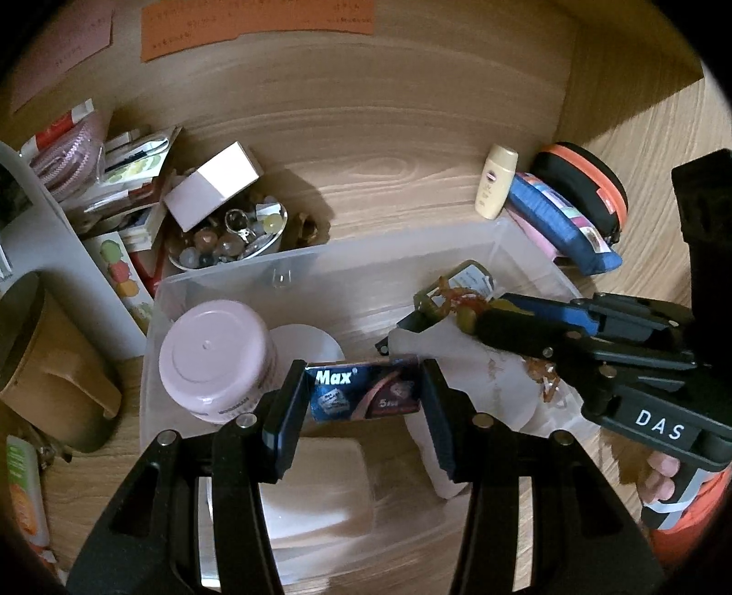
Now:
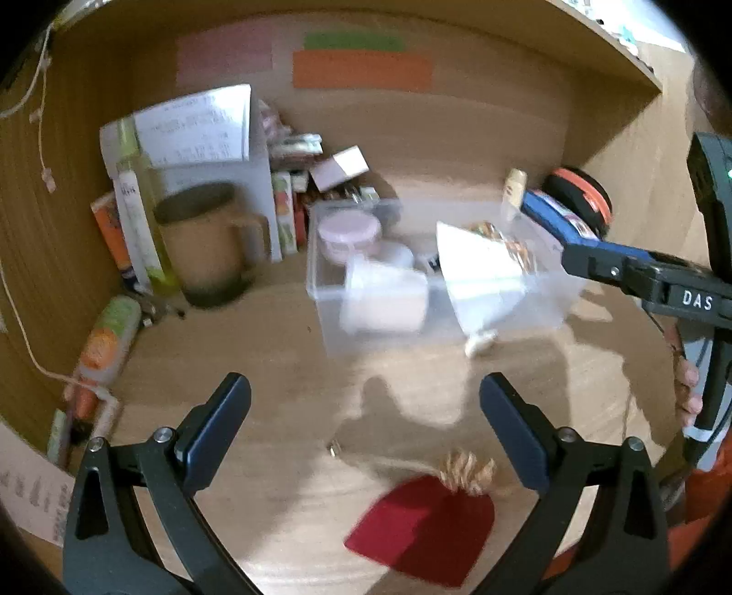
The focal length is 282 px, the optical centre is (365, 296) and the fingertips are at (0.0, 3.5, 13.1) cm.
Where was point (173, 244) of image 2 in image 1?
[10, 406]
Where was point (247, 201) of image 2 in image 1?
[76, 291]
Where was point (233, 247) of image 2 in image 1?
[70, 394]
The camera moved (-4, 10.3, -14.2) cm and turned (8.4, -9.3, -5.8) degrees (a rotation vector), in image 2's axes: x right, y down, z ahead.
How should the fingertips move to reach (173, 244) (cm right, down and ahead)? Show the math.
Match in image 1: (10, 406)
Lens distortion: too large to triangulate
Estimated depth ≈ 21.2 cm
Right of the camera ≈ -17.7 cm
Down from the camera ≈ -4.8 cm
From the fingertips = (right, down, depth) − fingertips = (-17.7, -4.8, 21.2) − (0.0, 3.5, 13.1) = (-17.7, -8.3, 8.1) cm
Would the fingertips close on that exact spot? no
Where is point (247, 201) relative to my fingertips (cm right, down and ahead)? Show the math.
Match in image 1: (76, 291)
Lens distortion: significant, but it mostly cancels in the depth
Corrected for the turn = (76, 291) rotated by (-8.4, 9.3, 5.8) degrees = (157, 307)
Disparity in y = 307 − 201 = 106 px
Pixels from centre = 307 − 296 = 11 px
Depth = (focal length × move down − pixels from centre × move ahead) / disparity = (282 × 10.3 − 11 × (-14.2)) / 106 = (2904.6 − (-156.2)) / 106 = 3060.8 / 106 = 28.9 cm
Right of the camera ≈ -13.5 cm
Down from the camera ≈ -10.9 cm
From the fingertips = (right, down, depth) − fingertips = (-13.5, -10.9, 28.9) − (0.0, 3.5, 13.1) = (-13.5, -14.4, 15.8) cm
Would the fingertips close on that exact spot? no
